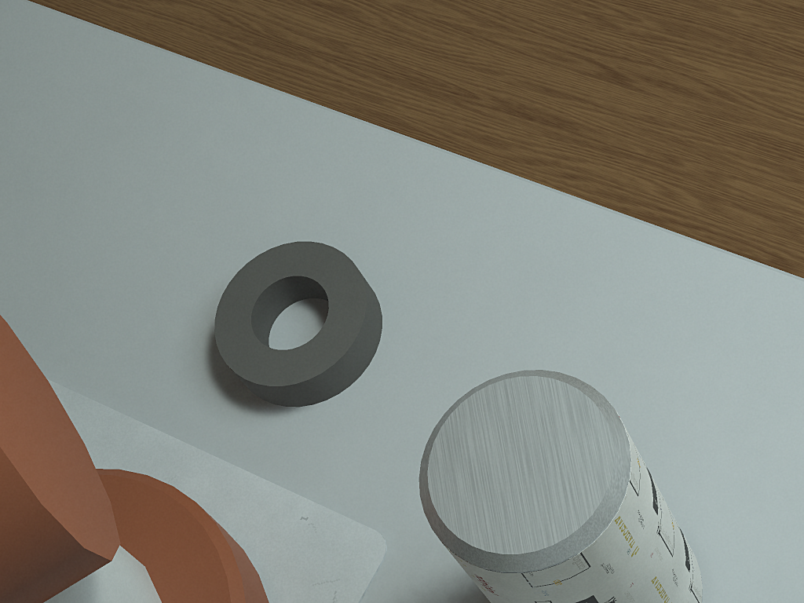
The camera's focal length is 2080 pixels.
distance camera the can at pixel [551, 498]
[a] 109.0 cm
[b] 61.7 cm
b
How far back from the lens is point [276, 372]?
[a] 46.8 cm
[b] 79.1 cm
b
I'm trying to figure out if point [401, 51] or point [60, 596] is closer to the camera. Which?
[a] point [401, 51]
[b] point [60, 596]
b
What's the distance to point [166, 531] from the camera position?
[a] 45.5 cm
[b] 75.4 cm
b
Is the camera more than 100 cm away from point [469, 593]?
[a] No
[b] Yes
a
Let me know the depth of point [89, 578].
[a] 68.4 cm
[b] 43.9 cm
a
